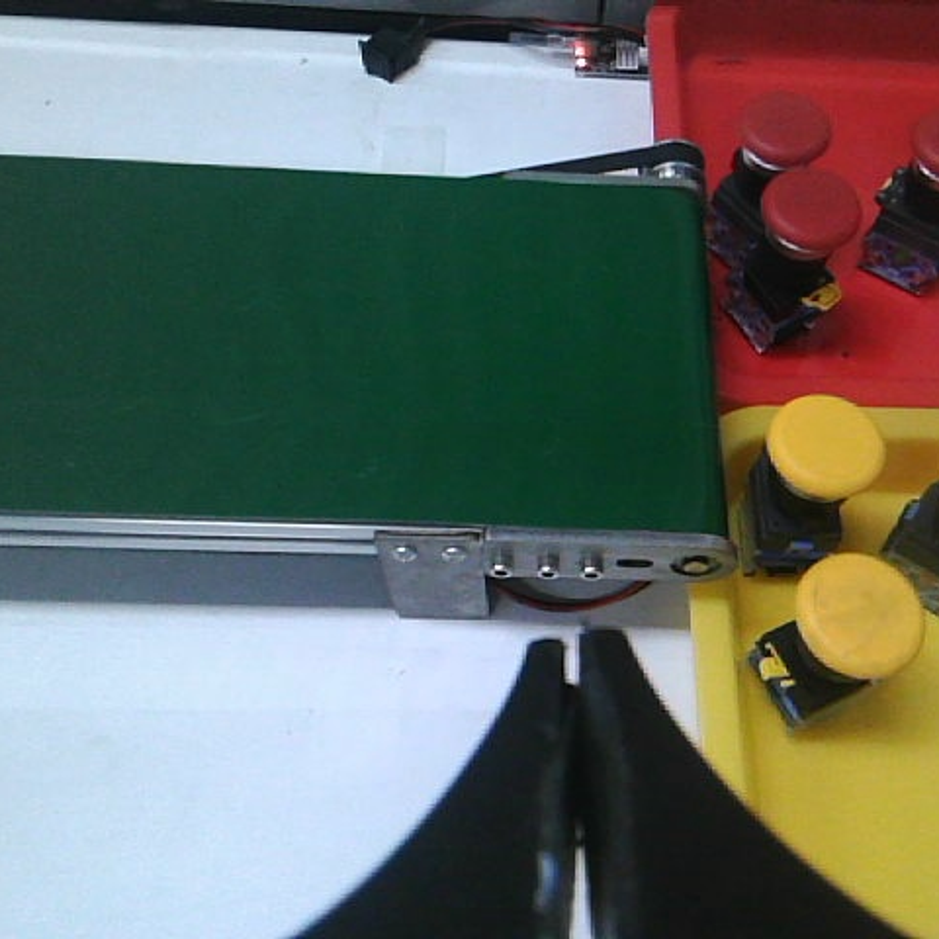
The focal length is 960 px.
Compute the depth of the red button at x=785, y=128 in camera coordinates.
A: 38cm B: 15cm C: 24cm D: 9cm
A: 38cm
Tell me the width of the yellow button at x=859, y=611 in the real world.
A: 4cm B: 7cm C: 13cm
A: 4cm
Does the red button at x=785, y=128 have a width larger than 1cm?
A: No B: Yes
B: Yes
